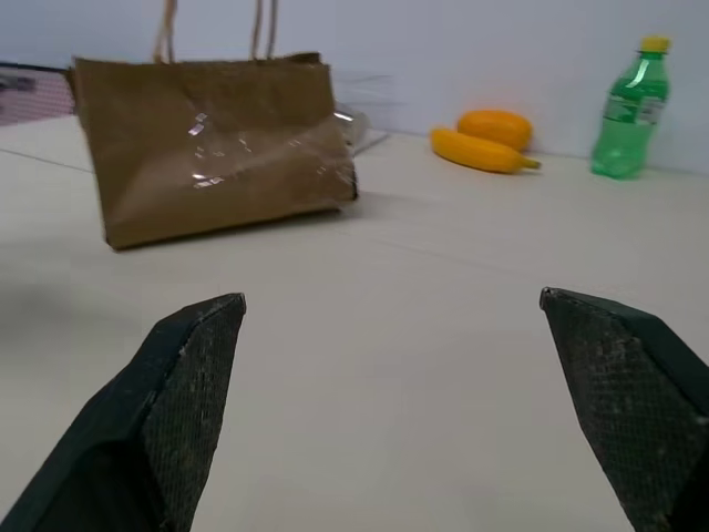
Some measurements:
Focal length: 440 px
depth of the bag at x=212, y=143 35.8 cm
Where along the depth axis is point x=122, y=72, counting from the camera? 32.5 cm
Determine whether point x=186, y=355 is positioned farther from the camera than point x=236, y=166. no
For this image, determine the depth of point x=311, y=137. 38.8 cm
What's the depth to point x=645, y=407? 6.7 cm
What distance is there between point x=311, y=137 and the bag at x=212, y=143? 8.6 cm
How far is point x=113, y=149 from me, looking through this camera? 32.9 cm
